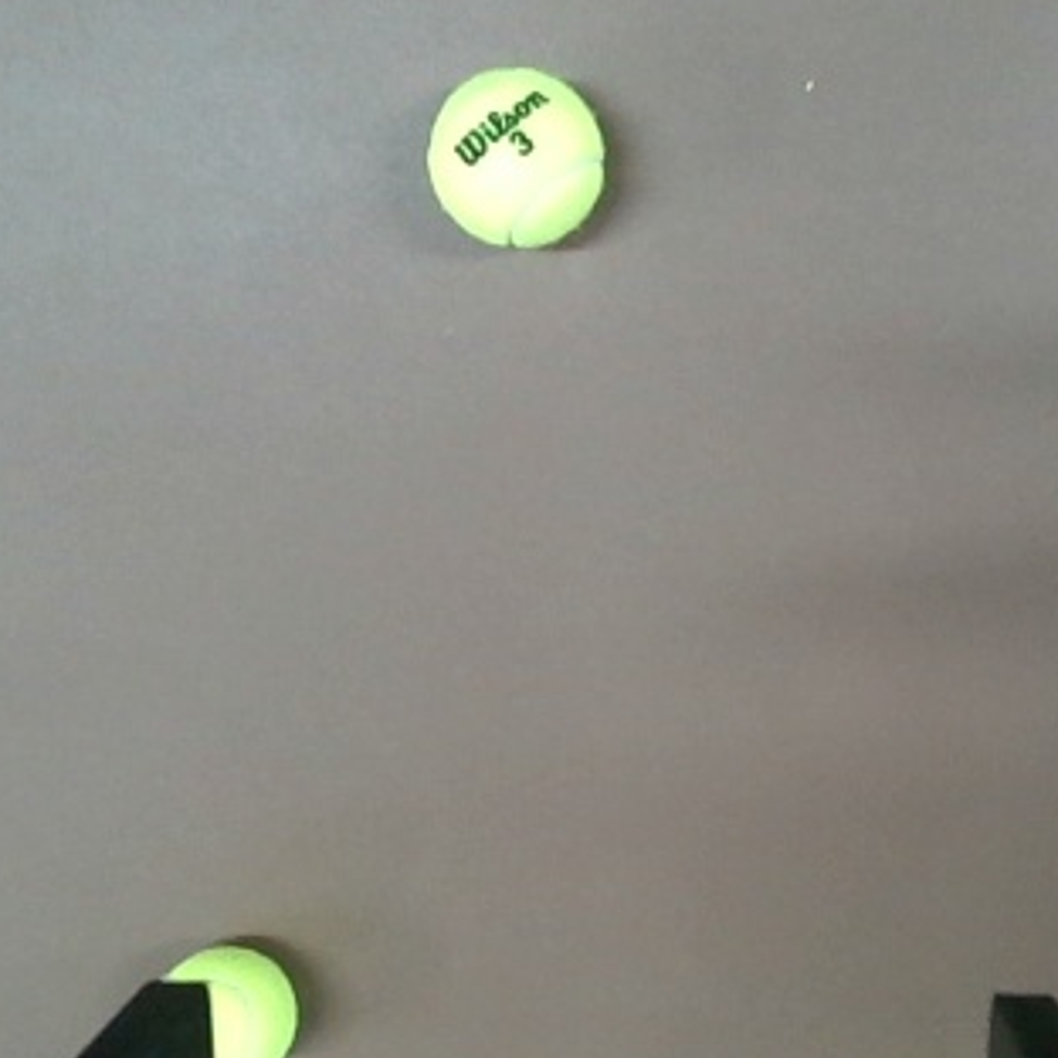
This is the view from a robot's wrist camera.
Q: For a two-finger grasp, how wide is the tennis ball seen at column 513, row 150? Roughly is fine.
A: 66 mm.
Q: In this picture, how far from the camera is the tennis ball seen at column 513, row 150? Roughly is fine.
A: 493 mm.
